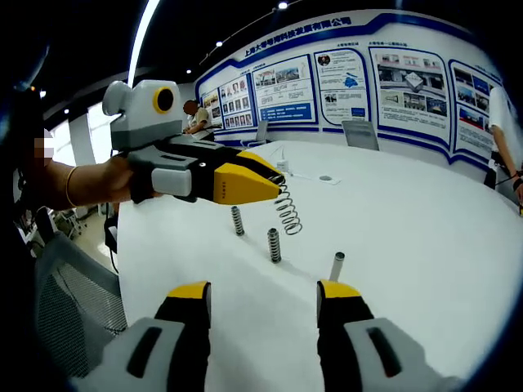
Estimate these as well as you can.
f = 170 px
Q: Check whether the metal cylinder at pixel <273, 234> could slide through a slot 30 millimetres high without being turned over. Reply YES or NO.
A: NO
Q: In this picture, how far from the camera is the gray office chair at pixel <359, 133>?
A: 1264 millimetres
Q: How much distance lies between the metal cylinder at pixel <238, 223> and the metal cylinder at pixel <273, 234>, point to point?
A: 105 millimetres
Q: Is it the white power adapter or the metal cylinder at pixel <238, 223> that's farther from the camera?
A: The white power adapter
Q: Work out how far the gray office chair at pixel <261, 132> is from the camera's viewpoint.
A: 2744 millimetres
